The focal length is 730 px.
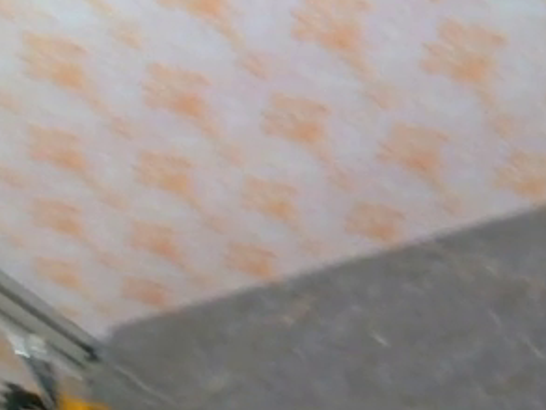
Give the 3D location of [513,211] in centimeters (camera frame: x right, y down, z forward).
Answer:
(20.3, 0.4, 59.9)

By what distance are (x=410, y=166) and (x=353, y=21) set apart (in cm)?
13.6

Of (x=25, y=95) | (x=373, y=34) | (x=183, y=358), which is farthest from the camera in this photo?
(x=183, y=358)

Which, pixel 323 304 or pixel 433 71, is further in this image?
pixel 323 304

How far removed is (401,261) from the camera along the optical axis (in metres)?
0.642

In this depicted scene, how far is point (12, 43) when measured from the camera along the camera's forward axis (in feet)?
1.962

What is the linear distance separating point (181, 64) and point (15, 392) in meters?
0.306

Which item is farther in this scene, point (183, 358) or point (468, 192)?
point (183, 358)

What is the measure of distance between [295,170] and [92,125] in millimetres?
171

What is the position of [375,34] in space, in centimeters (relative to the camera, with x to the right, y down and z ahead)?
(7.2, -11.7, 51.3)

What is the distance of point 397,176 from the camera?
60.0cm

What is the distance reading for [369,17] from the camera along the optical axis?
1.656 feet

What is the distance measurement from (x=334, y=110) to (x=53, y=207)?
1.025 feet

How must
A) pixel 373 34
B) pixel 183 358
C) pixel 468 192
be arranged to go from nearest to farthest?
1. pixel 373 34
2. pixel 468 192
3. pixel 183 358

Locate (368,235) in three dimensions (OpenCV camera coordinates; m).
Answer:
(0.087, 0.028, 0.661)

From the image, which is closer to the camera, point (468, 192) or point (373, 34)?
point (373, 34)

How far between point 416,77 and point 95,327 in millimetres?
523

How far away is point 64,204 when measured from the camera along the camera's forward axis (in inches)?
28.55

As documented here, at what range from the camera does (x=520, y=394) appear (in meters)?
0.477

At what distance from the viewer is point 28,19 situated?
0.576 metres

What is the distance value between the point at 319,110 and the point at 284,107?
28mm

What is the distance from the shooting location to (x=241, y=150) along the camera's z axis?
24.45 inches

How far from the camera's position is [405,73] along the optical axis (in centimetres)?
52.9
